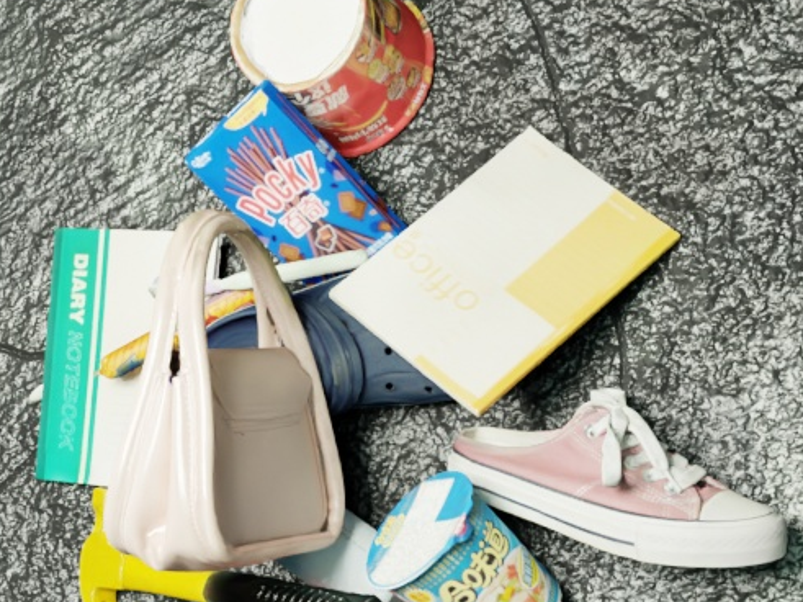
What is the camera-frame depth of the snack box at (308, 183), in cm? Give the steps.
Opposite edges: (233, 108), (366, 249)
Physical span across the view ≈ 14.3 cm
Span in pixels = √((366 − 233)² + (249 − 108)²) = 194 px
Focal length ≈ 1500 px
Depth = focal length × physical span ÷ span in pixels = 1500 × 14.3 ÷ 194 = 110.6 cm
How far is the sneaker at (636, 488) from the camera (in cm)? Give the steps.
Opposite edges: (463, 430), (784, 556)
Physical span across the view ≈ 23.1 cm
Span in pixels = √((784 − 463)² + (556 − 430)²) = 345 px
Depth = focal length × physical span ÷ span in pixels = 1500 × 23.1 ÷ 345 = 100.4 cm
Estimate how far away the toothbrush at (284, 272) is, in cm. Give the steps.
Opposite edges: (206, 289), (367, 258)
Physical span across the view ≈ 12.4 cm
Span in pixels = √((367 − 206)² + (289 − 258)²) = 164 px
Depth = focal length × physical span ÷ span in pixels = 1500 × 12.4 ÷ 164 = 113.4 cm
